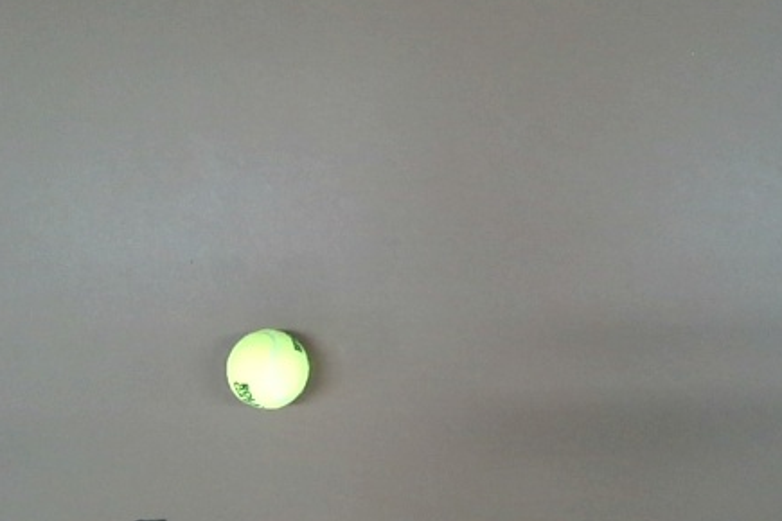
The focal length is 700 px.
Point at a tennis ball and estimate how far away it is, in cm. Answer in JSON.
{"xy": [266, 365], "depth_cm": 56.9}
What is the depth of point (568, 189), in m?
0.62
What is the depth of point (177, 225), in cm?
62.1
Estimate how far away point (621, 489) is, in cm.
63.4
